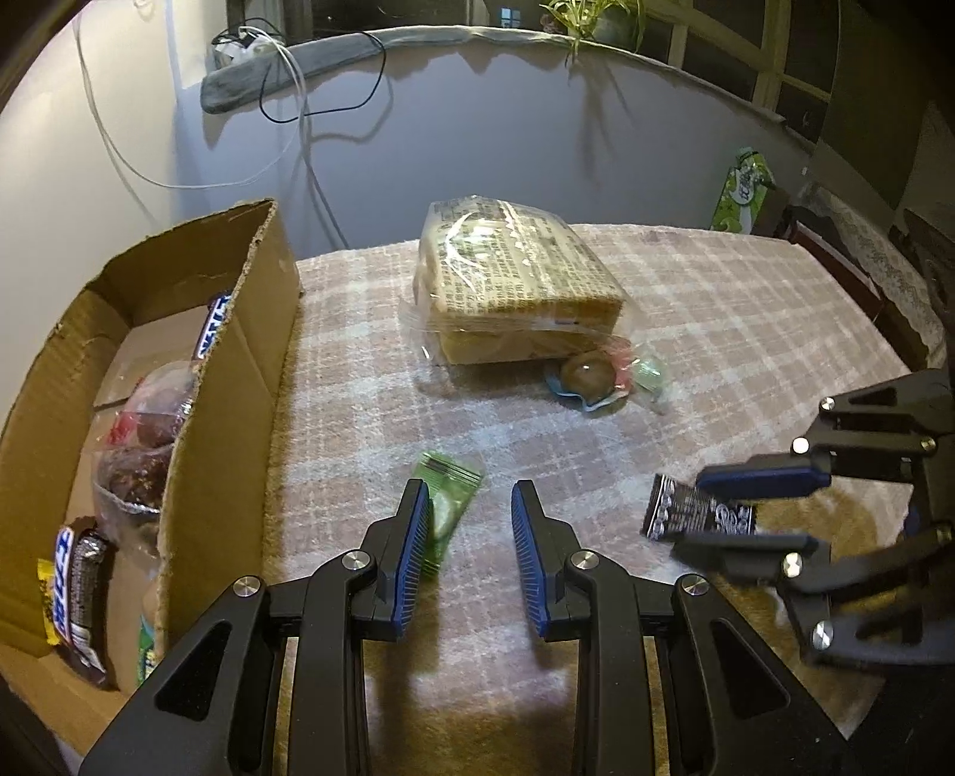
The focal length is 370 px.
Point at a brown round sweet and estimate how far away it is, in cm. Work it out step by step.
Location: (588, 375)
Edges: (576, 355), (600, 399)
Apparent size = sqrt((600 - 576)^2 + (399 - 355)^2) = 50 px
Real size: about 2.2 cm
Depth = focal length * real size / apparent size = 370 * 2.2 / 50 = 16.3 cm
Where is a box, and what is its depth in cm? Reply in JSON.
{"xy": [210, 529], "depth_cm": 7.8}
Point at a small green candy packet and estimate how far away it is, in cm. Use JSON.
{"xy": [452, 483], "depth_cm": 13.5}
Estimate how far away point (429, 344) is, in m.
0.182
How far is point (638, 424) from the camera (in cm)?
15.5
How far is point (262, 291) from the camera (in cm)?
13.7
